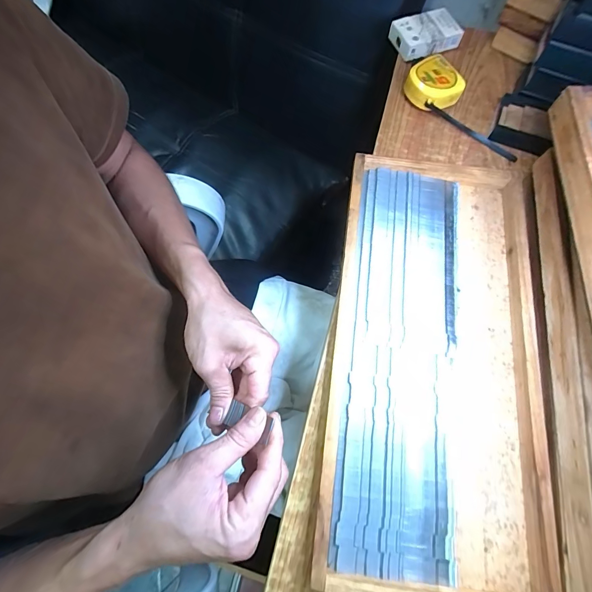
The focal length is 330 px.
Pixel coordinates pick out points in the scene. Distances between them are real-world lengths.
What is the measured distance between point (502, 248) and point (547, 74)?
0.224m

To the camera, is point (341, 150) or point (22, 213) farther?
point (341, 150)

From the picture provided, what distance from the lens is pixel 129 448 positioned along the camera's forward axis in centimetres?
33.2

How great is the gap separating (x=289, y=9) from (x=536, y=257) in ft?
2.582

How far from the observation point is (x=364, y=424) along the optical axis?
317 mm

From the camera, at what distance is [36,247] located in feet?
0.709

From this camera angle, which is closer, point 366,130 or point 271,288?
point 271,288

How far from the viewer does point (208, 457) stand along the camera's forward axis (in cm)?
25.1

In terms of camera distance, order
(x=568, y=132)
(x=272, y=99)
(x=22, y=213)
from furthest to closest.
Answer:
(x=272, y=99) > (x=568, y=132) > (x=22, y=213)

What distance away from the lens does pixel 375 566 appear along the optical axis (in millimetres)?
284

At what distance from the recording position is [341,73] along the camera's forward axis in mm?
737

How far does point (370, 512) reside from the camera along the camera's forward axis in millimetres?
297

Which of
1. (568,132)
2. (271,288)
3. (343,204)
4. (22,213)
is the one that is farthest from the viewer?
(343,204)

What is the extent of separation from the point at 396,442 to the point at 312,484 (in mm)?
87

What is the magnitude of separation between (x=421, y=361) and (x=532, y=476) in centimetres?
13.5

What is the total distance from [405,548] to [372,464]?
0.069 m

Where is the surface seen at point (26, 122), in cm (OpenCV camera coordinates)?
(-16.8, -10.9, 21.2)

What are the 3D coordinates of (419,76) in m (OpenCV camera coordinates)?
(0.163, -0.290, 0.428)

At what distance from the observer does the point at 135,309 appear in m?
0.308

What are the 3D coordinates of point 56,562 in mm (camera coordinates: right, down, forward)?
(-170, 190, 248)

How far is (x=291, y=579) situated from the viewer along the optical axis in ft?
0.955

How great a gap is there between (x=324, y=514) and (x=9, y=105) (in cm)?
36.6
